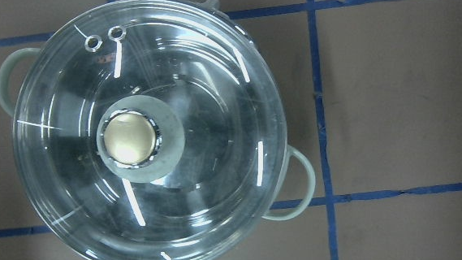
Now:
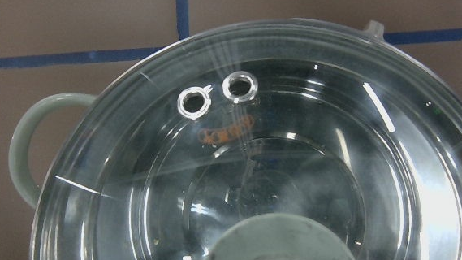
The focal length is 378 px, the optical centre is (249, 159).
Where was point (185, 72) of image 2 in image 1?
[92, 32]
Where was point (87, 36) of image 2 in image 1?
[47, 22]
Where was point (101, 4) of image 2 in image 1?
[55, 0]
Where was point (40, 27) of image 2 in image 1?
[15, 17]
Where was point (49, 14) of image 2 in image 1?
[20, 8]
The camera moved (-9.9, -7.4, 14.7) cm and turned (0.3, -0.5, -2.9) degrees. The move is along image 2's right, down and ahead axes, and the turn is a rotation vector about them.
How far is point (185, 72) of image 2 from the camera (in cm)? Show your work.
Same point in image 1: (92, 32)
Lens distortion: small
Without the rotation = (92, 32) rotated by (-0.3, 0.5, 2.9) degrees = (103, 27)
Disparity in x = 103 - 185 = -82 px
Pixels from centre = 103 - 249 = -146 px
Depth = (focal length × move right - pixels from centre × move ahead) / disparity = (378 × (-9.9) - (-146) × 14.7) / (-82) = (-3742.2 - (-2146.2)) / (-82) = -1596 / (-82) = 19.5 cm
